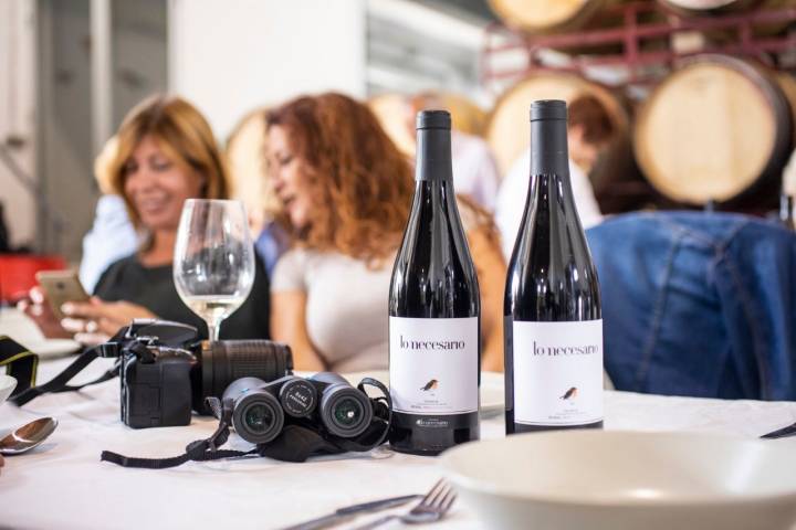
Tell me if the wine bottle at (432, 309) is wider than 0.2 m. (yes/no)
No
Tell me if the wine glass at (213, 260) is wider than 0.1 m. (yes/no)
No
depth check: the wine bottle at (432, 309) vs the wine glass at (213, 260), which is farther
The wine glass
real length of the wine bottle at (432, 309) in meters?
0.30 m
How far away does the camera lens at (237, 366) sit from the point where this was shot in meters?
1.40 m
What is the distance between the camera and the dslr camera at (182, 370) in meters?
1.37 m
